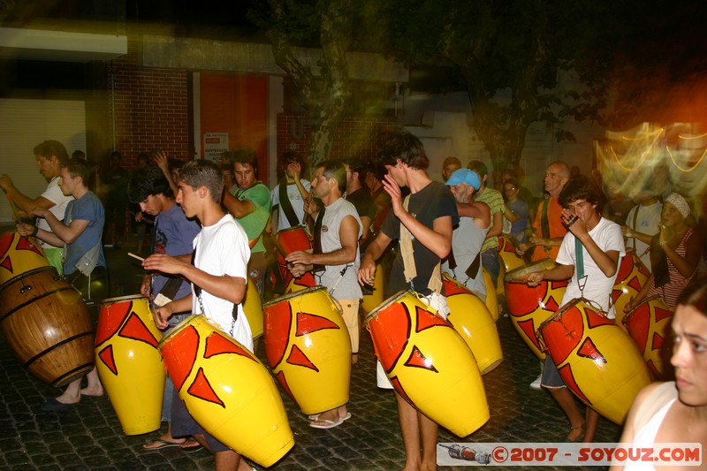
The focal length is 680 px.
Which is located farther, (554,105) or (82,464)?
(554,105)

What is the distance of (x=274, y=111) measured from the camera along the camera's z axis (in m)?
17.2

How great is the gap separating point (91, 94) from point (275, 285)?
10.1 metres

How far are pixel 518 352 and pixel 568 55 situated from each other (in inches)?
386

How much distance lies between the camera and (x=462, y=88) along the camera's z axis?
67.3ft

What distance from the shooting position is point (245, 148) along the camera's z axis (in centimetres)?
722

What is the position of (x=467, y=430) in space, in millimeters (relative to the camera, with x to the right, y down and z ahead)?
(717, 1233, 4285)

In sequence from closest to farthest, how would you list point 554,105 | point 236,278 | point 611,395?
1. point 236,278
2. point 611,395
3. point 554,105

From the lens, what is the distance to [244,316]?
422 centimetres

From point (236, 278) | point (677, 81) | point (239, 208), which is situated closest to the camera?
point (236, 278)

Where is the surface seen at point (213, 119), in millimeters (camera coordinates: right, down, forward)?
(-3422, -2828, 16578)

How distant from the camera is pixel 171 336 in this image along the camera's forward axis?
3.89 meters

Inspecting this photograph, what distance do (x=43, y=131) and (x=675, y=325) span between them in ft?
55.5

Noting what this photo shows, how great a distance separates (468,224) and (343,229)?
1354 millimetres

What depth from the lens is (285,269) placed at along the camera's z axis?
285 inches

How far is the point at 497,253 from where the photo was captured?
753cm

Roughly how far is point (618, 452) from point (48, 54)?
15.5m

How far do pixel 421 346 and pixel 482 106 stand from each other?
1312 centimetres

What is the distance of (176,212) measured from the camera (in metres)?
5.01

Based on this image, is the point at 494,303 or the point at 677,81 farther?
the point at 677,81

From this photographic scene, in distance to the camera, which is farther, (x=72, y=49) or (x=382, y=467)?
(x=72, y=49)

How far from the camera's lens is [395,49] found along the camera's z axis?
16.0 metres

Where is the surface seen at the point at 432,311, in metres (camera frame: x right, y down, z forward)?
(0.51, 0.49, 4.34)
